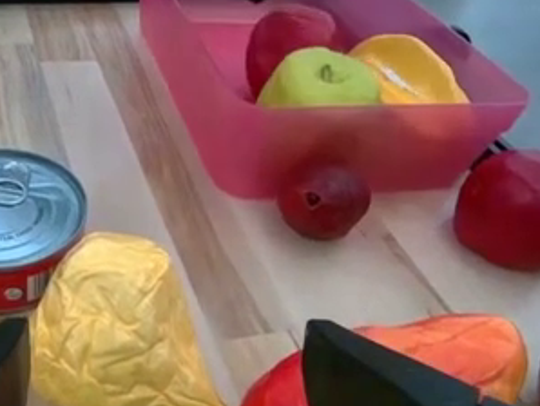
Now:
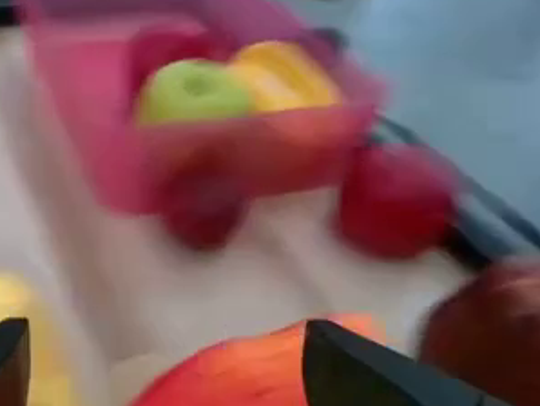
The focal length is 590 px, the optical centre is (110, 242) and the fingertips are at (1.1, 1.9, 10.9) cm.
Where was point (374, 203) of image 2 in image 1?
[505, 210]
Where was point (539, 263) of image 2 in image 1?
out of view
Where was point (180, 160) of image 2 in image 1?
[304, 146]
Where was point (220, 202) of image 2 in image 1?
[342, 192]
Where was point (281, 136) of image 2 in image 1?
[410, 132]
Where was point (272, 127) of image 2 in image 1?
[401, 121]
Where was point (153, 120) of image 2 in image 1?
[279, 104]
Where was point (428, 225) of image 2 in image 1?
out of view
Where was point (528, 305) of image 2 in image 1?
out of view
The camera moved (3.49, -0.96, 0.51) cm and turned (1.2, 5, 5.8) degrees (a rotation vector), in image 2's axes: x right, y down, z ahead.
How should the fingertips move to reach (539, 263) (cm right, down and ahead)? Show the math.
In image 1: out of view, so can't triangulate
Depth: about 23.4 cm
Right of the camera: about 17.2 cm
Down from the camera: about 0.8 cm
Offset = (right, down, depth) - fingertips = (17.2, 0.8, 23.4) - (1.1, 1.9, 10.9) = (16.1, -1.1, 12.5) cm
Between the fingers? no
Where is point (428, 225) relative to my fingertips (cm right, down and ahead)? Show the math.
In image 1: out of view, so can't triangulate
Depth: about 31.4 cm
Right of the camera: about 17.1 cm
Down from the camera: about -0.9 cm
Offset = (right, down, depth) - fingertips = (17.1, -0.9, 31.4) - (1.1, 1.9, 10.9) = (16.0, -2.8, 20.5) cm
Between the fingers? no
